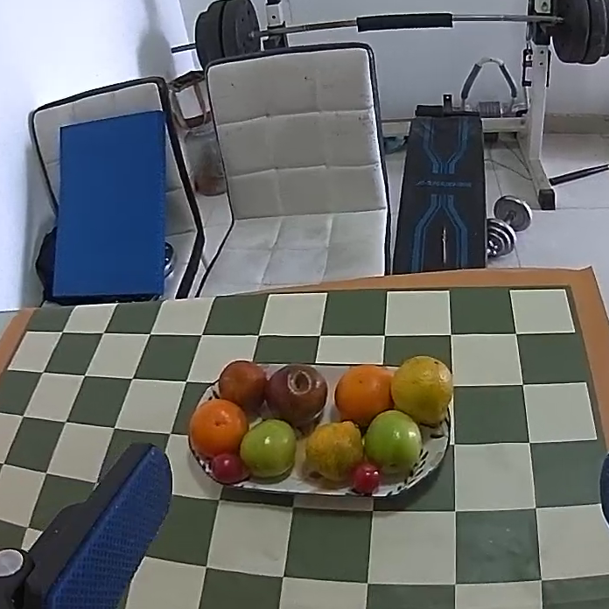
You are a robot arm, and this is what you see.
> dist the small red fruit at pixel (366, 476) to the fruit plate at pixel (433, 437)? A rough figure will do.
87 mm
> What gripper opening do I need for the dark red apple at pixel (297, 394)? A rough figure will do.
62 mm
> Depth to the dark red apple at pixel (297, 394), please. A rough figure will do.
527 mm
